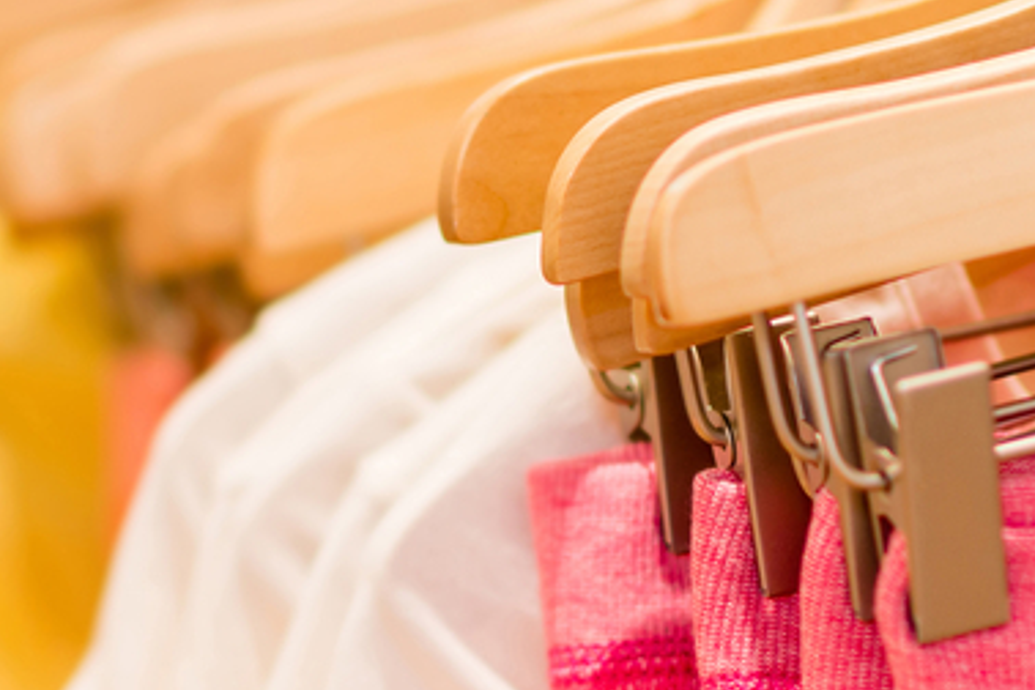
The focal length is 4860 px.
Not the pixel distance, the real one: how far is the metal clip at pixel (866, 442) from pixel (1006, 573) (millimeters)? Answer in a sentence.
The actual distance between the metal clip at pixel (866, 442) and pixel (1006, 573) is close to 34 mm.
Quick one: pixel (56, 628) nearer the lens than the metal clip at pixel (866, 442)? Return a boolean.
false
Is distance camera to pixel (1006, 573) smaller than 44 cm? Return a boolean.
false
